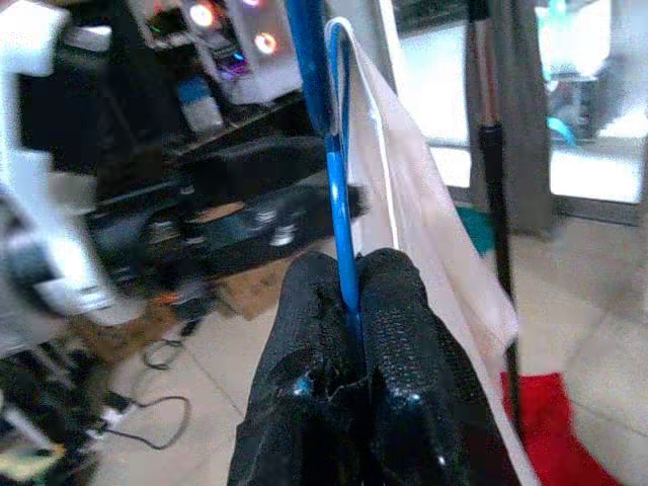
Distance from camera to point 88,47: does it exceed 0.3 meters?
nope
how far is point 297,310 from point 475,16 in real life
0.492 meters
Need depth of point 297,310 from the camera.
0.072 meters
